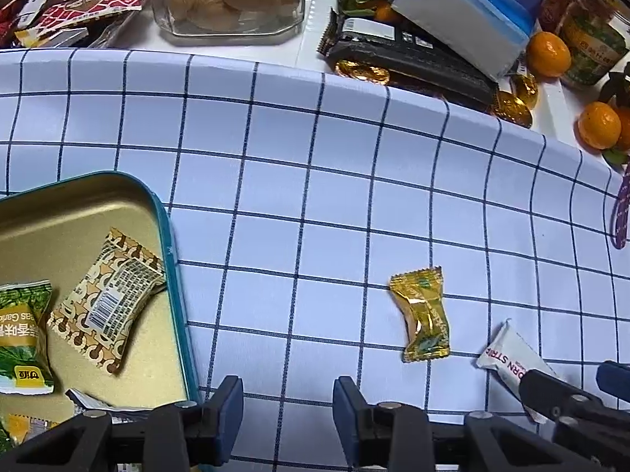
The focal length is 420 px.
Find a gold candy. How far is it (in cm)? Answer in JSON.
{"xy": [416, 291], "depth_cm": 23.0}
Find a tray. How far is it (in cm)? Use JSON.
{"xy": [50, 231], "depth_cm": 23.7}
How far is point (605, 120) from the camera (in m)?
0.260
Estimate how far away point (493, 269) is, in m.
0.251
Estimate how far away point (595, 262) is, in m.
0.260
